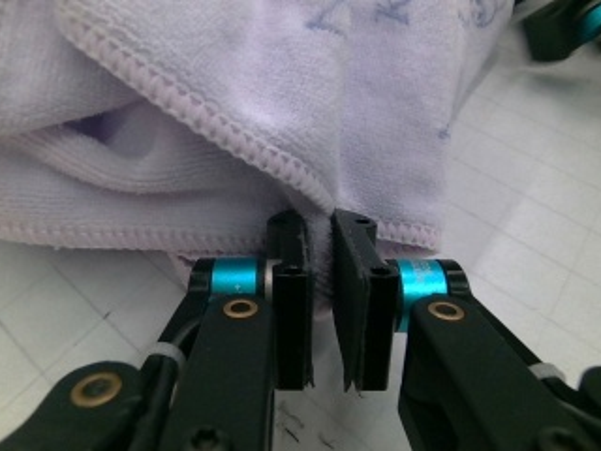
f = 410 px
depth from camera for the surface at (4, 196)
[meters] approx. 0.082 metres
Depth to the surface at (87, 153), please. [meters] approx. 0.082 metres
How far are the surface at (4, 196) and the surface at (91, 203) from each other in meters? approx. 0.017 metres
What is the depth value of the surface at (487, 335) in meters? approx. 0.066 metres
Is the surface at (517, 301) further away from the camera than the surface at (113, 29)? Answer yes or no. yes
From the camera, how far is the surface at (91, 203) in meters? approx. 0.088 metres
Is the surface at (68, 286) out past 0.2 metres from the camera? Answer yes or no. no
